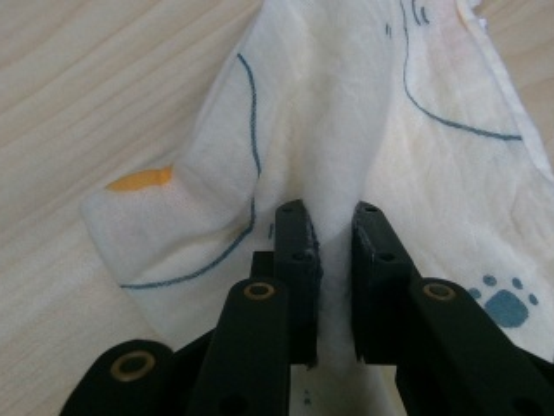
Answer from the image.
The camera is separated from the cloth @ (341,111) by 10.0 centimetres.
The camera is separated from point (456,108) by 10.6 centimetres.
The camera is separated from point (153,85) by 12.7 centimetres.
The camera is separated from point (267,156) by 10.3 centimetres.
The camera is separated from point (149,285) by 10.0 centimetres.
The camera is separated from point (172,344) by 9.1 centimetres.
